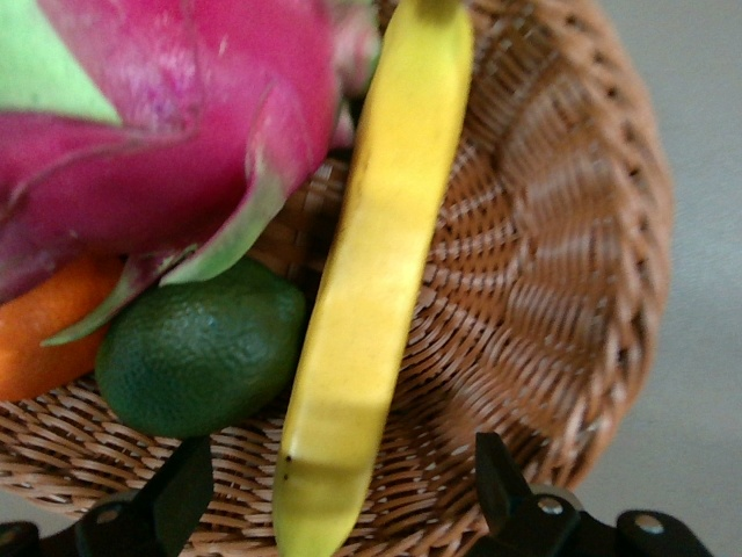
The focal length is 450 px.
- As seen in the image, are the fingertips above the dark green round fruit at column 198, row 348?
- no
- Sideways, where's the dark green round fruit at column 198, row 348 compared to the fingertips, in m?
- left: 0.050 m
